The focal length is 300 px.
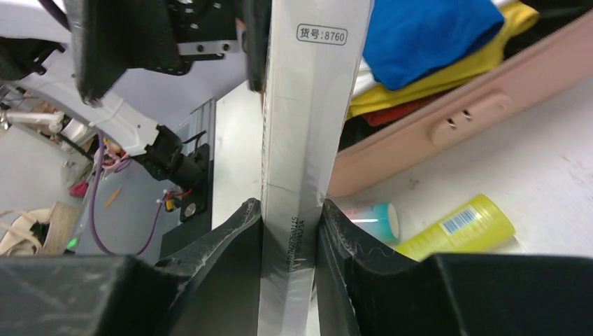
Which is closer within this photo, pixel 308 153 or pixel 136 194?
pixel 308 153

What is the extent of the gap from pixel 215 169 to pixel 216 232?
591mm

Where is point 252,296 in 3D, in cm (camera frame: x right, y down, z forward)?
(-1.4, 4.2, 9.8)

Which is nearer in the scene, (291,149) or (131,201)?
(291,149)

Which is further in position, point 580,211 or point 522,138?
point 522,138

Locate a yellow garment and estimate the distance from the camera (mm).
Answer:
(491, 56), 340 mm

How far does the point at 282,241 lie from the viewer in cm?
11.8

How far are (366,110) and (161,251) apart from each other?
1.584ft

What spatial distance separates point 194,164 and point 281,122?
0.589 meters

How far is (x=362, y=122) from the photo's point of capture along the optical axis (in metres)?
0.428

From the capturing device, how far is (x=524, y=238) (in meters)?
0.292

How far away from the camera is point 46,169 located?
2.459 meters

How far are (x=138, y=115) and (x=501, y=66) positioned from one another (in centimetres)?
53.9

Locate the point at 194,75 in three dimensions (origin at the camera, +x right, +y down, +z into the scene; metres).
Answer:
(-0.268, -0.247, 0.815)

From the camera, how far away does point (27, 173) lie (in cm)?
232.4

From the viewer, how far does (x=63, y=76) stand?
1.435 ft

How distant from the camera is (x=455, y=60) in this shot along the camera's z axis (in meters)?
0.341

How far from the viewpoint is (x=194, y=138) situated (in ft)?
2.563
